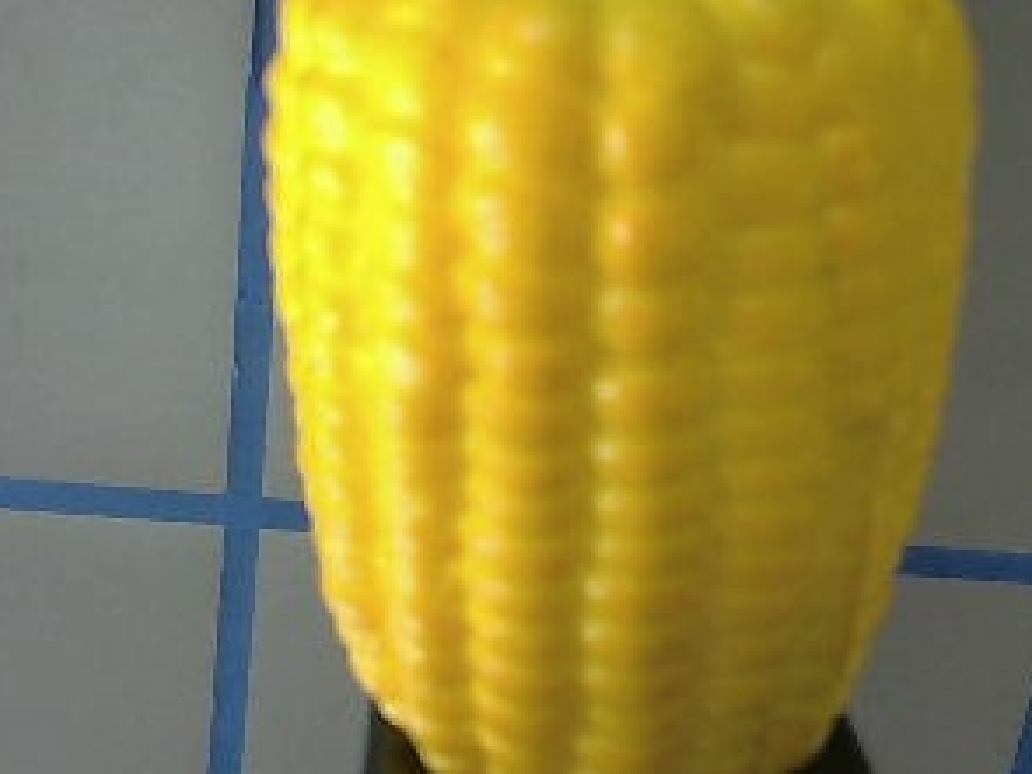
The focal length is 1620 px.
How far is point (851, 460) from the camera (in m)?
0.120
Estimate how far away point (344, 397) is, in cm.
12.3
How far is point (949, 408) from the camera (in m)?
0.446
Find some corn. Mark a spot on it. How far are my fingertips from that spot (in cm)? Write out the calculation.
Where the fingertips would meet: at (592, 752), depth ≈ 16.0 cm
Corn: at (617, 145), depth ≈ 10.5 cm
Ahead = object depth − fingertip depth = 10.5 − 16.0 = -5.5 cm
Right of the fingertips ≈ -0.2 cm
Down from the fingertips ≈ -6.0 cm
Straight-line distance = √(ahead² + right² + down²) = √((-5.5)² + (-0.2)² + (-6.0)²) = 8.1 cm
